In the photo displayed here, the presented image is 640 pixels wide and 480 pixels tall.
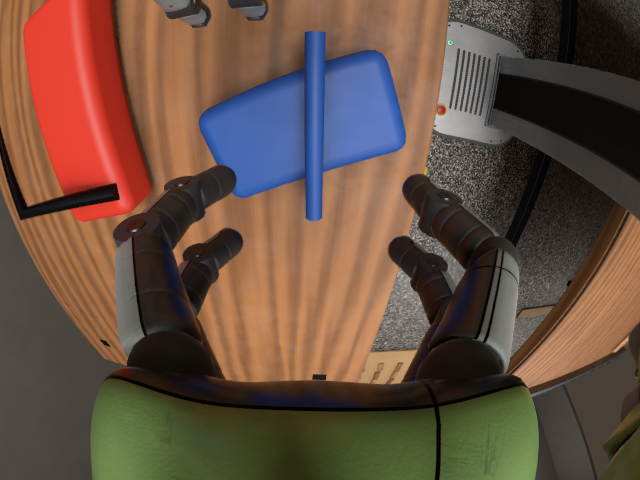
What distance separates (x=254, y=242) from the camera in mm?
408

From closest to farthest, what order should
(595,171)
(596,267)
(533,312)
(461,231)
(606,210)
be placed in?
1. (461,231)
2. (595,171)
3. (596,267)
4. (606,210)
5. (533,312)

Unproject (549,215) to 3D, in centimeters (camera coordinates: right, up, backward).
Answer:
(152.4, 16.3, -132.7)

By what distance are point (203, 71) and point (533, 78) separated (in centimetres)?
87.6

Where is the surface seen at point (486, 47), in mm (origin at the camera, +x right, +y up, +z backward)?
(590, 682, -652)

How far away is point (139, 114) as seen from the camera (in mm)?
283

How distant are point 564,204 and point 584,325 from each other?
106.3cm

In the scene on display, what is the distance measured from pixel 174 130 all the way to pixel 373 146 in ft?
0.840

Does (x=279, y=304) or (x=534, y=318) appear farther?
(x=534, y=318)

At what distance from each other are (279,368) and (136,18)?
0.773 m

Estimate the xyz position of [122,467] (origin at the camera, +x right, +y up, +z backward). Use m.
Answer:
(-0.027, -0.031, -0.020)

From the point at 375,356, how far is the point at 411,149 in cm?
214.6

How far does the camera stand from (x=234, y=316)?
51.7 cm

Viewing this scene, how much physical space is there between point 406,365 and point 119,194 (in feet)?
8.412

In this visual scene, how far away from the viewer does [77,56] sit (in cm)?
16.2

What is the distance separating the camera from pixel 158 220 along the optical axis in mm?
75

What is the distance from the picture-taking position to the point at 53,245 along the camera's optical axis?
416 millimetres

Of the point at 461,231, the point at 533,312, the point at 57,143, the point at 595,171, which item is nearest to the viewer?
the point at 461,231

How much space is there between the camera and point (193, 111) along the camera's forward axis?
28.9cm

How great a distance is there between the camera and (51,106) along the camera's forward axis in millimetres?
187

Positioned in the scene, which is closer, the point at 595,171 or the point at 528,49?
the point at 595,171

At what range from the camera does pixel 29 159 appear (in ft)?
0.958

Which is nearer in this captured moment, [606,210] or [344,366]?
[344,366]
